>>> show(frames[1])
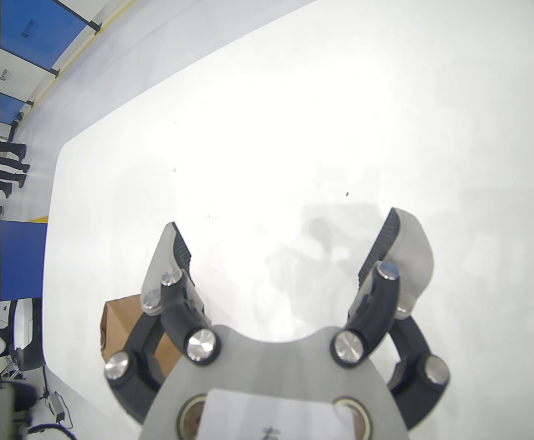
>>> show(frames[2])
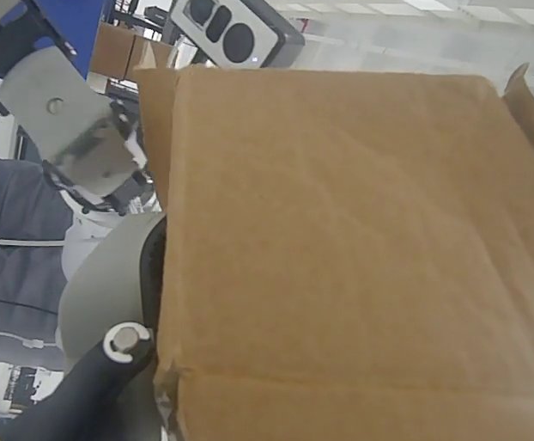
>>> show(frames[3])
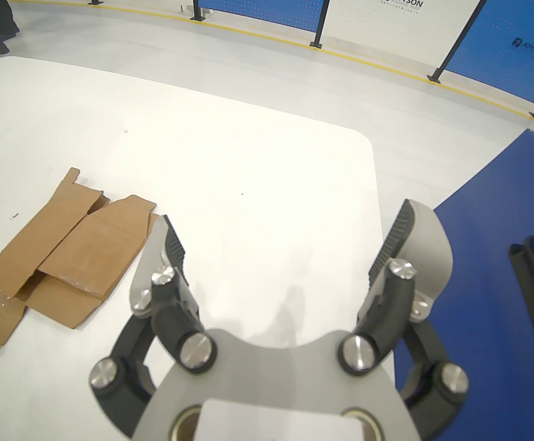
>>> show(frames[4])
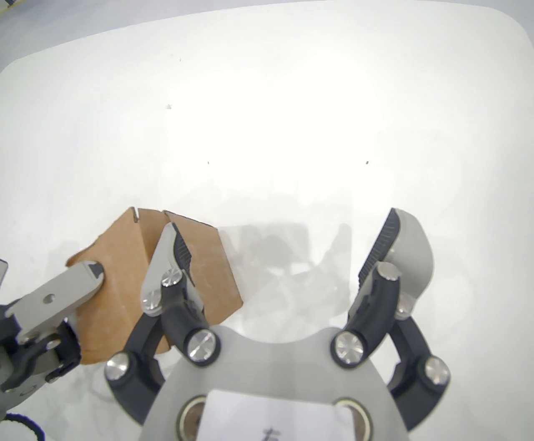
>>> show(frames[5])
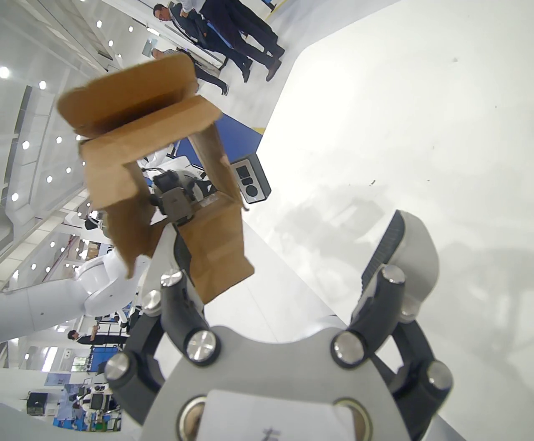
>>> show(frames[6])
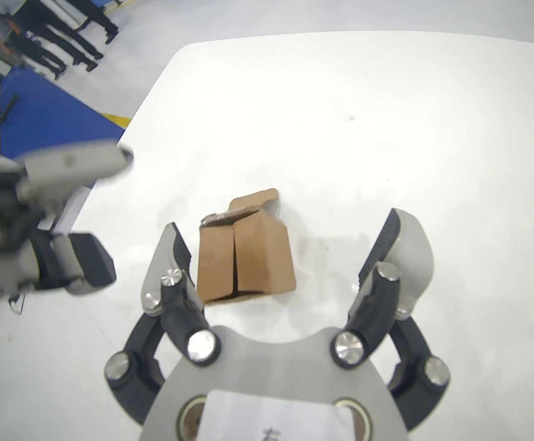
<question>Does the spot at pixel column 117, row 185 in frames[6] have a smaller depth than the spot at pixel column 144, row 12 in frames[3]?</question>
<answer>Yes</answer>
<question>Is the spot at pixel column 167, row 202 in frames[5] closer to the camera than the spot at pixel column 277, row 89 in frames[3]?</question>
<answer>Yes</answer>
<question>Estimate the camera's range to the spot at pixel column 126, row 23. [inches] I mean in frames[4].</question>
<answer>54.7 inches</answer>
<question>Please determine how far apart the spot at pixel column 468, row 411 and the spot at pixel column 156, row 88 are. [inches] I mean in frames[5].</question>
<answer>14.4 inches</answer>
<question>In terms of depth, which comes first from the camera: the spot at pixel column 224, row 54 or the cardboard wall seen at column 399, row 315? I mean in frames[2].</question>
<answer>The cardboard wall seen at column 399, row 315</answer>
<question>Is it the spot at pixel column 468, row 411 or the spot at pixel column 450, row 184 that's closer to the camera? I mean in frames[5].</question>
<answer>The spot at pixel column 468, row 411</answer>
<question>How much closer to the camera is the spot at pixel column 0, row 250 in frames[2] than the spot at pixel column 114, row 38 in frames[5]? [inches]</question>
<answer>141.9 inches</answer>
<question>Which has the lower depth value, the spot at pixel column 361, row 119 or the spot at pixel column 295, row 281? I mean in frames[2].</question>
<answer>The spot at pixel column 295, row 281</answer>
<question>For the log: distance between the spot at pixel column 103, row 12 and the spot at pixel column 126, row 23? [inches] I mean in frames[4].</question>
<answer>18.1 inches</answer>
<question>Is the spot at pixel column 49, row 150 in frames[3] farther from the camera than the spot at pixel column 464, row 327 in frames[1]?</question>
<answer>Yes</answer>
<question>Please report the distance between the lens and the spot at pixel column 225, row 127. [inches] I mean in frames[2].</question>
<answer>3.7 inches</answer>
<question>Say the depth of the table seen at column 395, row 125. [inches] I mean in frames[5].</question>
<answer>12.6 inches</answer>
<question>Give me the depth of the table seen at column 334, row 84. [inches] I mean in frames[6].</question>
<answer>12.3 inches</answer>
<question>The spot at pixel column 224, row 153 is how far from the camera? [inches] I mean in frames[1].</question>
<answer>10.4 inches</answer>
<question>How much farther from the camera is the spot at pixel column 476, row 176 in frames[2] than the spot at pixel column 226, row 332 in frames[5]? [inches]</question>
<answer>1.7 inches</answer>
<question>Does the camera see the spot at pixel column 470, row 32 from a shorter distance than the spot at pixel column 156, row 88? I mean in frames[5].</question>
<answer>No</answer>
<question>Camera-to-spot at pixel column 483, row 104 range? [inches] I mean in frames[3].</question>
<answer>85.1 inches</answer>
